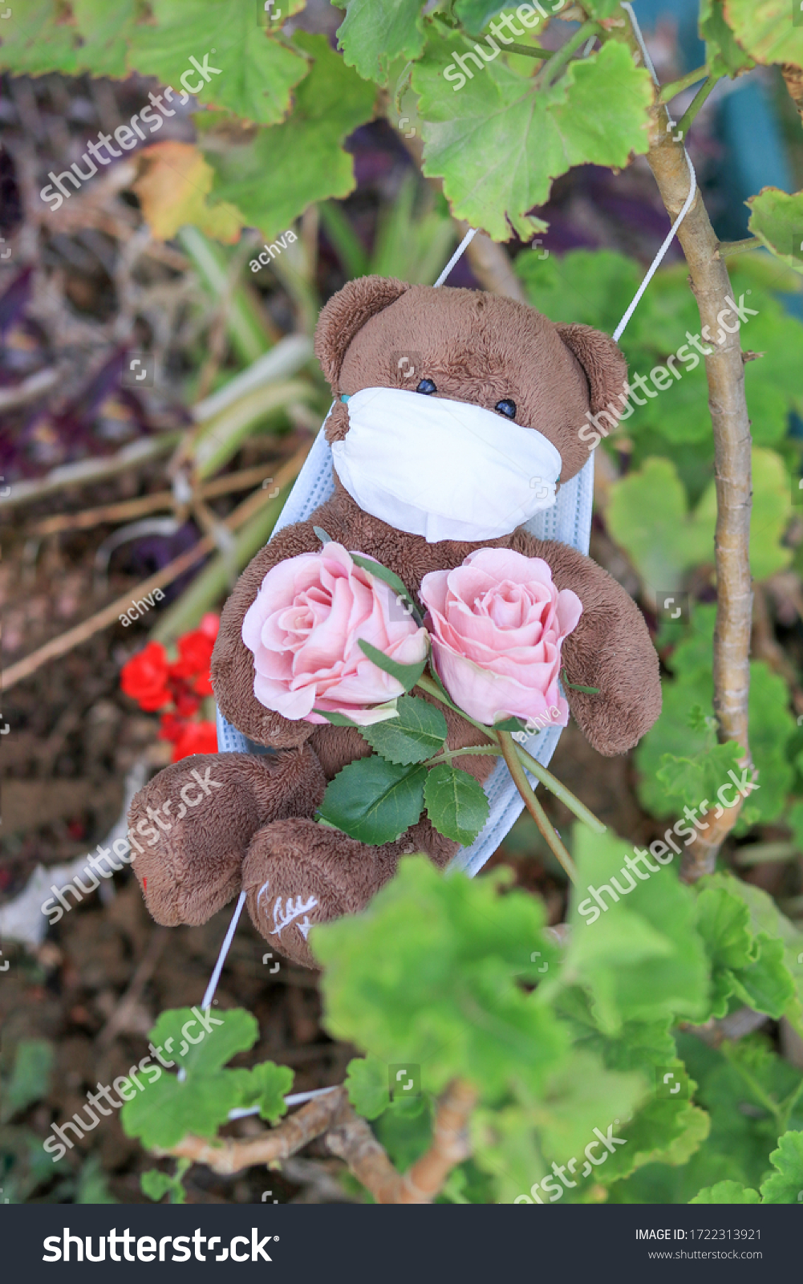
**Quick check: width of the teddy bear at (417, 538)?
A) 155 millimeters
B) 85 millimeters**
A

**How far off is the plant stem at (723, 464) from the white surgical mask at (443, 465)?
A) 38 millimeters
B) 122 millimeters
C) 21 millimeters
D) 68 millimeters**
B

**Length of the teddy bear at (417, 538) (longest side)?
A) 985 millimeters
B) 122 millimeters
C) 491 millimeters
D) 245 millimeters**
D

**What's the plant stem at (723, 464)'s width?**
12 millimeters.

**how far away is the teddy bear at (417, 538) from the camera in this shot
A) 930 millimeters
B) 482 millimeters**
B

